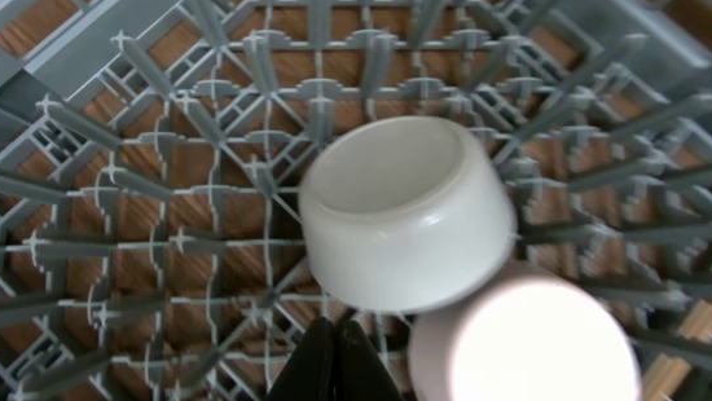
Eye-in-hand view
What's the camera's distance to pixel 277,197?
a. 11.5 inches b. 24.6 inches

a

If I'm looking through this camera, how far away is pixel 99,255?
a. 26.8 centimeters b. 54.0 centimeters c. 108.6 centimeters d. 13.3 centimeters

a

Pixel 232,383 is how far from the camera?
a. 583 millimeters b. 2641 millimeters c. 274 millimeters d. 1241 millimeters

c

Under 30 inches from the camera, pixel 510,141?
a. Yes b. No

a

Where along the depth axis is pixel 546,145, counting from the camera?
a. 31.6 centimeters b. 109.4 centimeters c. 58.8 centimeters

a

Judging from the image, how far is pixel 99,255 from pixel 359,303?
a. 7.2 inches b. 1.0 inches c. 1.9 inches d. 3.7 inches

a

